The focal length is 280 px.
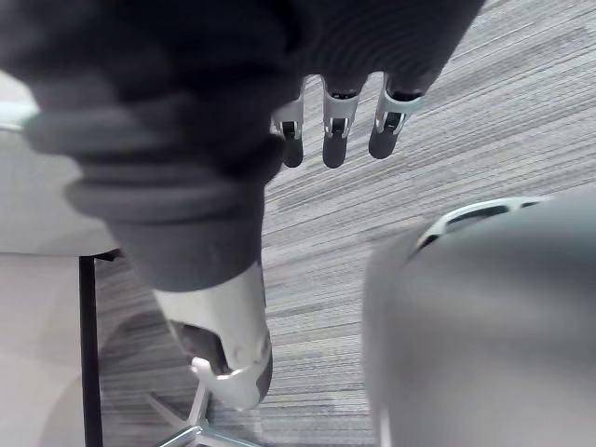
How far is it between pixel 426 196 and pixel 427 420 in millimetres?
468

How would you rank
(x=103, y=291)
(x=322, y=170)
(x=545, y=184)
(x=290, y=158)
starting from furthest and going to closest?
(x=103, y=291), (x=322, y=170), (x=545, y=184), (x=290, y=158)

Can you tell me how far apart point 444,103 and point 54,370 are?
51.85 inches

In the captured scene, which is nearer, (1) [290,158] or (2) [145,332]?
(1) [290,158]

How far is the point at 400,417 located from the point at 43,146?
0.234m

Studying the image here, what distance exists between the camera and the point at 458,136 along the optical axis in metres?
0.556

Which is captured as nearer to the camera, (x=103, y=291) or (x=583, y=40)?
(x=583, y=40)

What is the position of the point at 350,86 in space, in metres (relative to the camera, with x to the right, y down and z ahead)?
(0.023, -0.056, 0.106)

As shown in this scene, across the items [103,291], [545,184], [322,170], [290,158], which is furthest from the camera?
[103,291]

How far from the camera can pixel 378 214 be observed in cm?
60.6

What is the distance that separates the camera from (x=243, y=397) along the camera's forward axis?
8.0cm

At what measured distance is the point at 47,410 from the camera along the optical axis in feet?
2.751

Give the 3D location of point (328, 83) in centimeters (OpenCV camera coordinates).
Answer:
(1.5, -5.9, 11.1)

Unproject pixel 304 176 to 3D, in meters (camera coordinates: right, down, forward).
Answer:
(0.035, -0.148, 0.716)

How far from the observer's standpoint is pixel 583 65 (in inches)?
18.73

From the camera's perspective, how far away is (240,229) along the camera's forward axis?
5.7cm

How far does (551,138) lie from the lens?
0.483 metres

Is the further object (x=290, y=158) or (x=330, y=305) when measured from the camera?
(x=330, y=305)

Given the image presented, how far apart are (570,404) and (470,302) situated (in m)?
0.075

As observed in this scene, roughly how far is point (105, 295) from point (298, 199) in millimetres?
822

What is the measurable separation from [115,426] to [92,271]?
55.2 cm

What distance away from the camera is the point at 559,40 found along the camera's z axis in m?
0.500

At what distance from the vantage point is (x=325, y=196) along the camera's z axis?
2.221 feet
